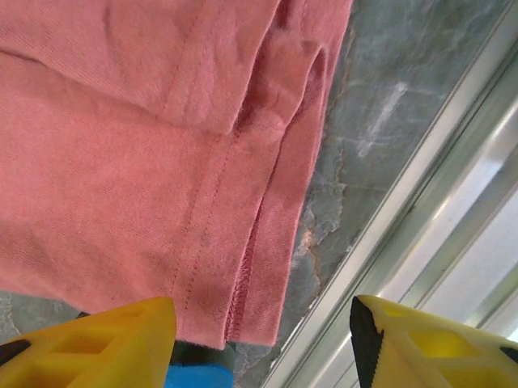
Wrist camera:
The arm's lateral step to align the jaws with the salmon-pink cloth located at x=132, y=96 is 3.6 cm to the left.
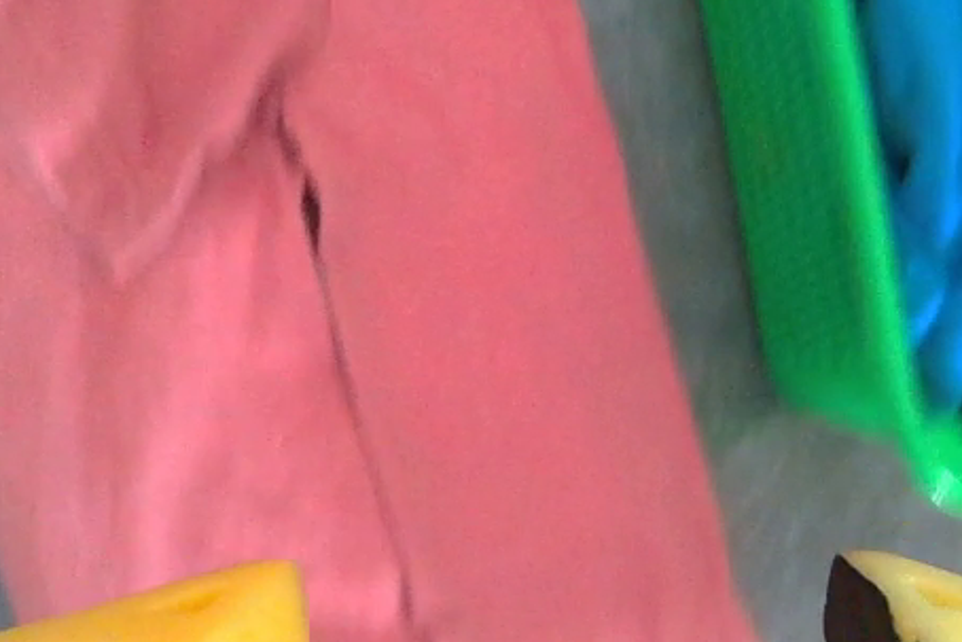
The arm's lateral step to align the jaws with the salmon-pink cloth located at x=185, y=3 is 12.2 cm to the left.
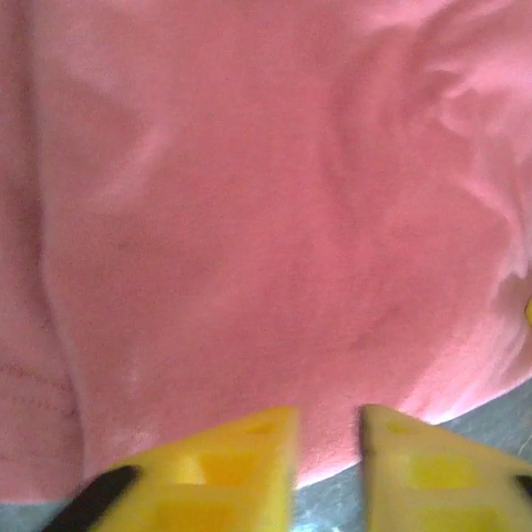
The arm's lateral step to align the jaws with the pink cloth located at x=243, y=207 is 2.5 cm to the left.
